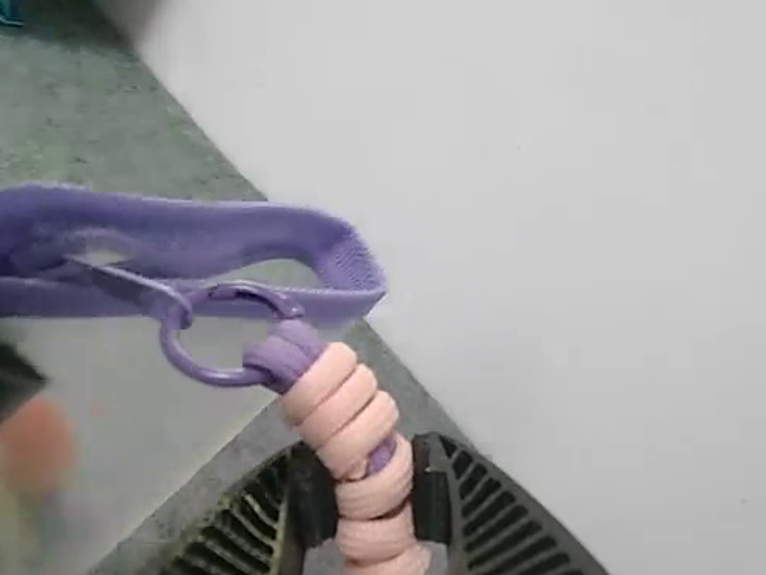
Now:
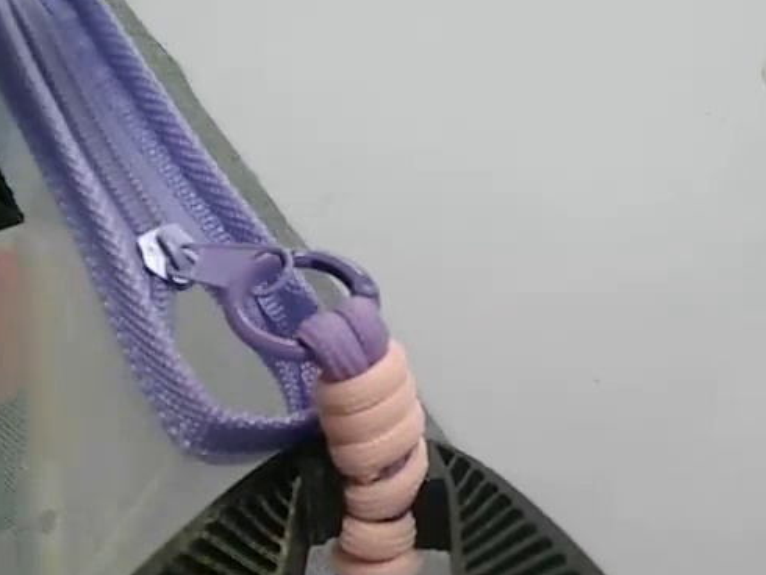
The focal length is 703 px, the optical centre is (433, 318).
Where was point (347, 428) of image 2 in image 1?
moved
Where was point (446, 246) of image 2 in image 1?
[528, 330]
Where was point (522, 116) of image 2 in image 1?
[593, 182]
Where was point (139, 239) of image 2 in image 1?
moved
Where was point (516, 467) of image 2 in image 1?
[640, 567]
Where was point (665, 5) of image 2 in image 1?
[745, 35]
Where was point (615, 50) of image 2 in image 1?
[691, 96]
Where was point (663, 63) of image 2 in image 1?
[752, 101]
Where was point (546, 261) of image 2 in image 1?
[642, 339]
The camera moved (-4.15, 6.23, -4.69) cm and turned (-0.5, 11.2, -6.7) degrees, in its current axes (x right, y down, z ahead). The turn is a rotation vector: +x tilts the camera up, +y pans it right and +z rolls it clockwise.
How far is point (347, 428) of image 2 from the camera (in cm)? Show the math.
In image 1: it moved, so can't triangulate
Depth by eye ≈ 10.5 cm
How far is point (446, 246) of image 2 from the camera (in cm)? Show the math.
In image 1: (528, 330)
Lens distortion: small
Without the rotation = (528, 330) rotated by (0.5, -11.2, 6.7) degrees = (389, 327)
Shift in y = 327 - 246 = 81 px
Pixels from centre = 327 - 318 = 9 px
Depth = (focal length * move down - pixels from centre * move ahead) / shift = (703 * 6.23 - 9 * (-4.69)) / 81 = (4379.69 - (-42.21)) / 81 = 4421.9 / 81 = 54.6 cm
